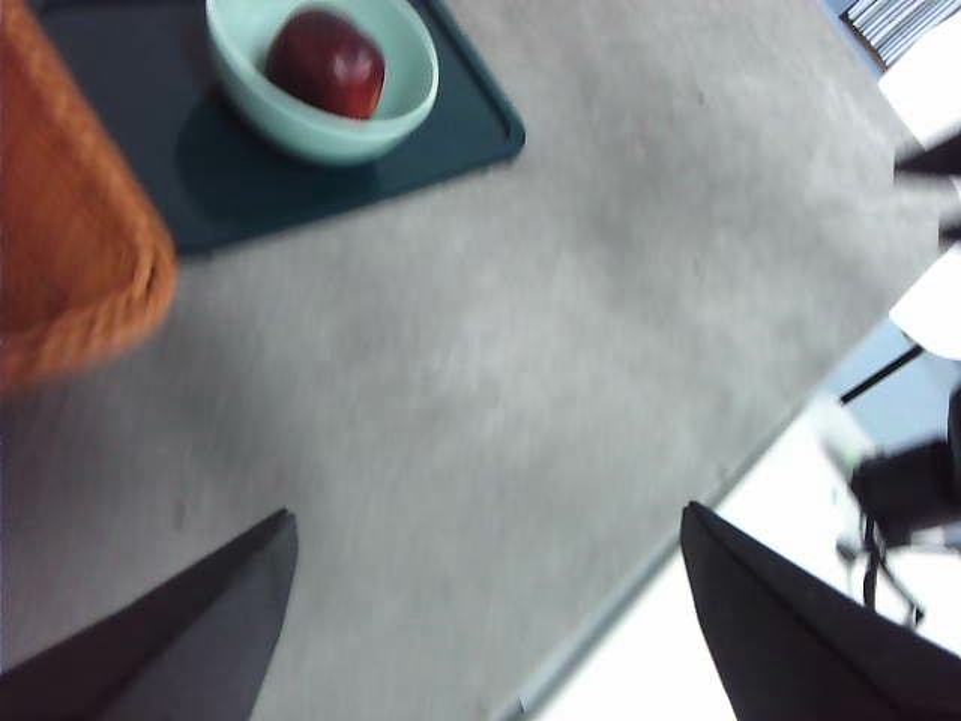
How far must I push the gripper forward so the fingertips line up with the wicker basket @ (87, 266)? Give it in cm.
16.4 cm

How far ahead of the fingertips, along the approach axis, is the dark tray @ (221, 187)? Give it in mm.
256 mm

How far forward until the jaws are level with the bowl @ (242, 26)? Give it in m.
0.301 m

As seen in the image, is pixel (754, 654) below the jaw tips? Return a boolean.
true

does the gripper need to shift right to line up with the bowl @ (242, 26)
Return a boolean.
false

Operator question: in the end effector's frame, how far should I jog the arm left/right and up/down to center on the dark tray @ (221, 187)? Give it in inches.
5.5 in to the left / 1.3 in up

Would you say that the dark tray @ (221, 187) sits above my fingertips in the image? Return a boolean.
true

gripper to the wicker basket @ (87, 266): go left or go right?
left

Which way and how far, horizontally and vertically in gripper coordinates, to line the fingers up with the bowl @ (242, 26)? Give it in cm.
13.4 cm to the left / 11.1 cm up

